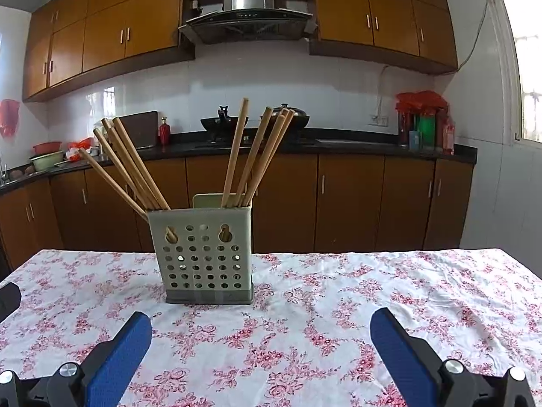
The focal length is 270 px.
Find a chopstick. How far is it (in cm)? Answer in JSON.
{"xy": [234, 203], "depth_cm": 30.2}
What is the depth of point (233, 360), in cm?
26.1
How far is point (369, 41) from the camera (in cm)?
124.1
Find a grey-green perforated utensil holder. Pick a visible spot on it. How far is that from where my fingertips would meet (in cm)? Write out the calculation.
Where the fingertips would meet: pixel (263, 309), depth ≈ 12.9 cm
Grey-green perforated utensil holder: pixel (203, 268), depth ≈ 33.3 cm
Ahead = object depth - fingertip depth = 33.3 - 12.9 = 20.4 cm
Right of the fingertips ≈ -7.6 cm
Down from the fingertips ≈ 0.4 cm
Straight-line distance = sqrt(ahead^2 + right^2 + down^2) = sqrt(20.4^2 + (-7.6)^2 + 0.4^2) = 21.8 cm
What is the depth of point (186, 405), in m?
0.202
